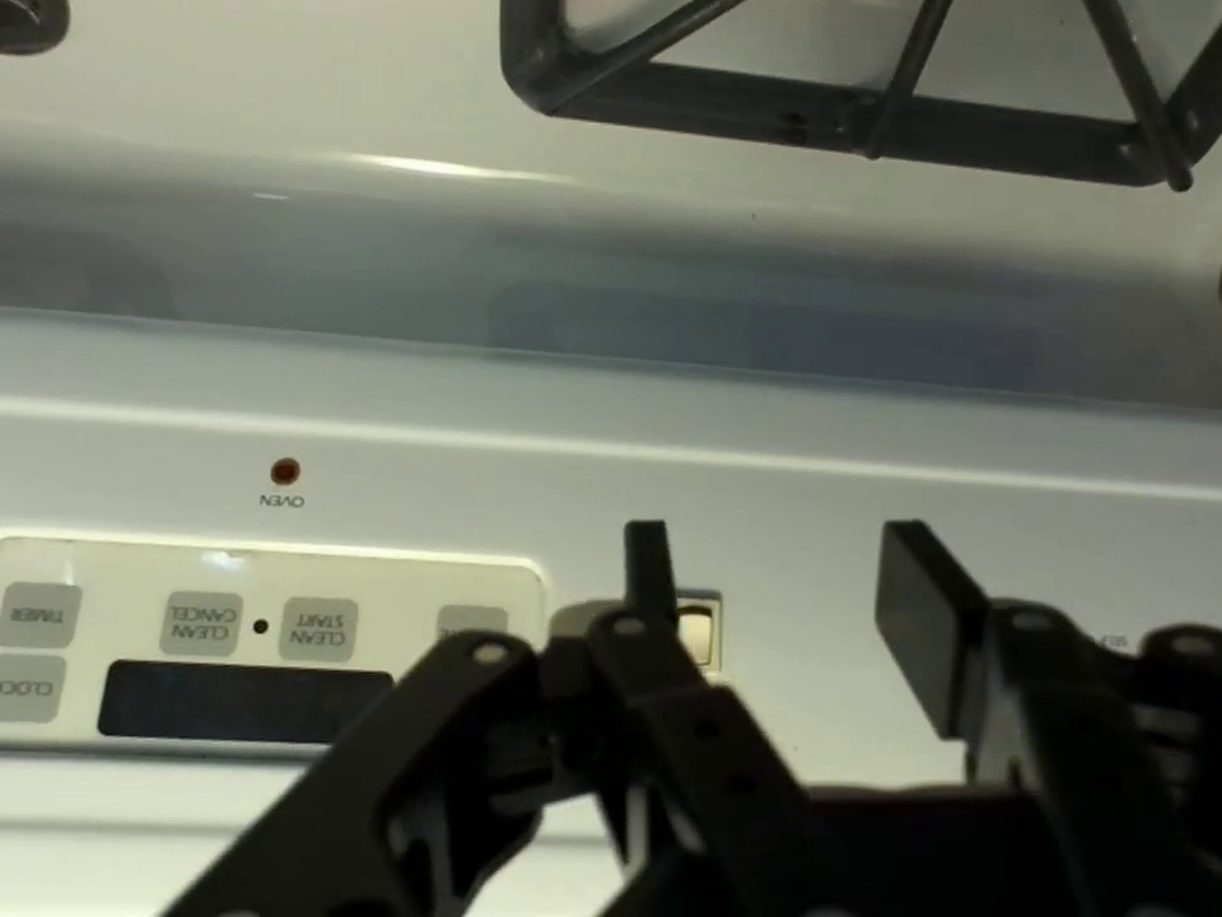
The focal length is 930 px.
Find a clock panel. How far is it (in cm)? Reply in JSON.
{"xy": [133, 637], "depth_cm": 23.9}
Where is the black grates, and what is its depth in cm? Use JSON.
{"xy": [975, 136], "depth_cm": 35.1}
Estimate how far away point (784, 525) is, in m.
0.268
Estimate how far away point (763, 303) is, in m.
0.389
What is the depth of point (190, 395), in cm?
25.7
